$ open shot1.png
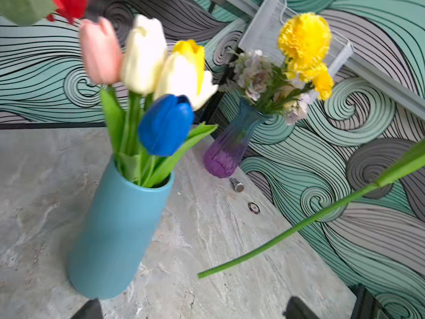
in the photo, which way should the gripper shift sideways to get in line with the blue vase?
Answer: Left
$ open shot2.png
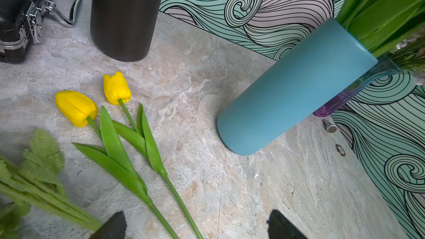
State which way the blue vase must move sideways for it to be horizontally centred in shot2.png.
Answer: Left
